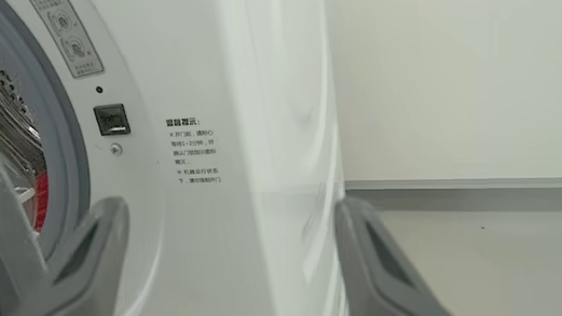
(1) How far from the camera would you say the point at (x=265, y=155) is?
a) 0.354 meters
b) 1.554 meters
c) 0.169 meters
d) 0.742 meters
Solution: a
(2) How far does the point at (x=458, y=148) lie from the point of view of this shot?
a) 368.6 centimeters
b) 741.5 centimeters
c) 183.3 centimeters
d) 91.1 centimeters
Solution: d
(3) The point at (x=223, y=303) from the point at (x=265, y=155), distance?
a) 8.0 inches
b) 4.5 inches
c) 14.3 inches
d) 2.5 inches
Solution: b
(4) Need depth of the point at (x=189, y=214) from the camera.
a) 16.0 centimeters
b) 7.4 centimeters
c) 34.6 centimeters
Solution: c
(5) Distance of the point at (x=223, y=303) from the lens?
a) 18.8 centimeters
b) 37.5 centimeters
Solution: b
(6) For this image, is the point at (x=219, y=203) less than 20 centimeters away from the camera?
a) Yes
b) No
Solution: b
